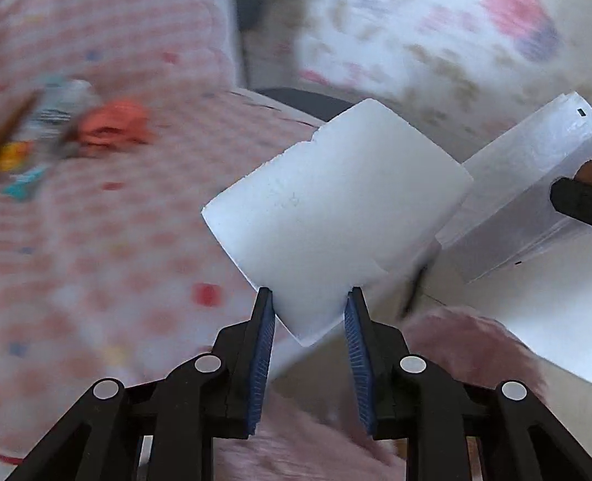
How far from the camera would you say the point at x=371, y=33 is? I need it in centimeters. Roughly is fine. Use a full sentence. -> The z-distance from the camera to the point at x=371, y=33 is 57 centimeters.
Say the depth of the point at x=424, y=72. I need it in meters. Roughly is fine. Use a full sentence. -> From the viewpoint of this photo, the point at x=424, y=72 is 0.55 meters away.
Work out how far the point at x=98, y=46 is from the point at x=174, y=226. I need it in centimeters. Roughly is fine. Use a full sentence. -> The point at x=98, y=46 and the point at x=174, y=226 sit about 29 centimeters from each other.
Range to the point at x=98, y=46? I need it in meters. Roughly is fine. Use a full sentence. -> The point at x=98, y=46 appears at a camera distance of 0.32 meters.
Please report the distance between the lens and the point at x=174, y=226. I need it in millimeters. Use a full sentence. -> The z-distance from the camera to the point at x=174, y=226 is 232 millimeters.
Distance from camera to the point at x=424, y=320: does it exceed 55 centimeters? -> no
